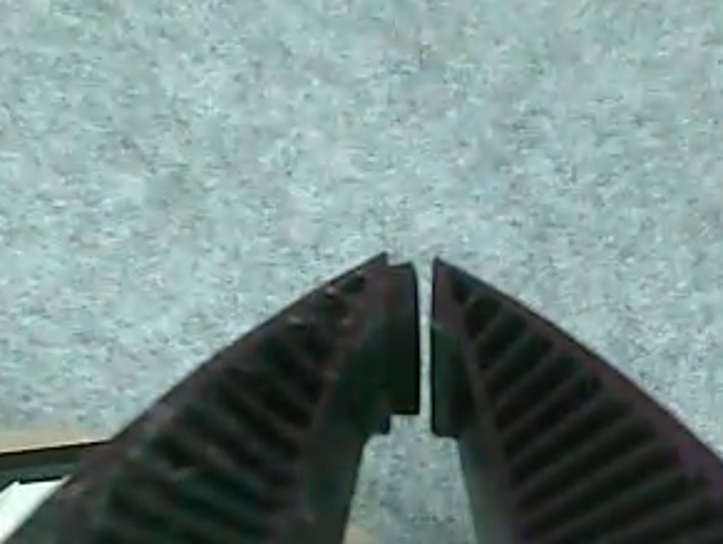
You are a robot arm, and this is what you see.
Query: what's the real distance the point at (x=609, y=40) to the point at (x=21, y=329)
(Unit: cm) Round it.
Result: 14 cm
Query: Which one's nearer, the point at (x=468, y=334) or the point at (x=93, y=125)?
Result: The point at (x=468, y=334) is nearer.
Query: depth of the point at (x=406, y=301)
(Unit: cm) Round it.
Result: 13 cm.
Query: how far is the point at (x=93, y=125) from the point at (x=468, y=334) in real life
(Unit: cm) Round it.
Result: Roughly 14 cm in a straight line.
